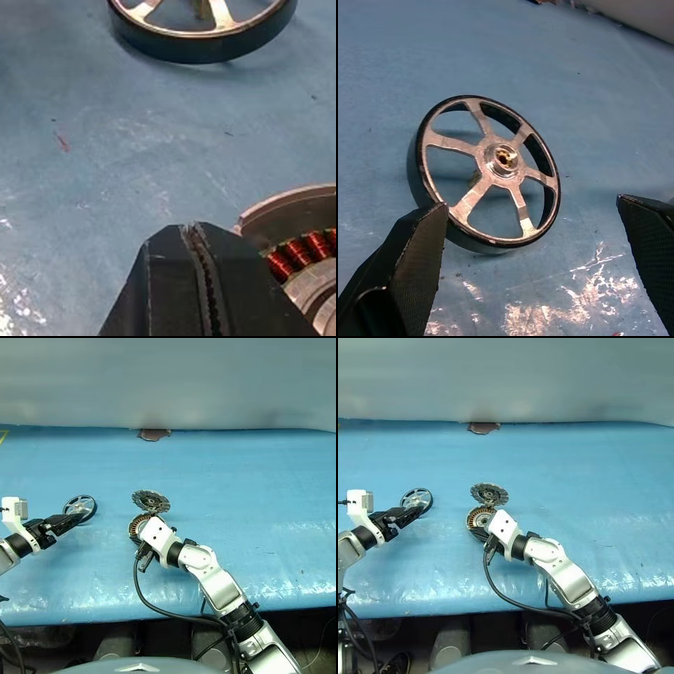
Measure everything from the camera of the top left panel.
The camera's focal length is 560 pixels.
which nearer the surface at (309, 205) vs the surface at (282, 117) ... The surface at (309, 205)
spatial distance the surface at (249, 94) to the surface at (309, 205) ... 4 in
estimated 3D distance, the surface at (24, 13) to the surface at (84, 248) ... 5 in
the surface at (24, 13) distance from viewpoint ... 10 in
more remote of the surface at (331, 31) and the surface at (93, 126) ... The surface at (331, 31)
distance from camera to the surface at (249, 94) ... 9 in
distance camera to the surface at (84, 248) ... 7 in
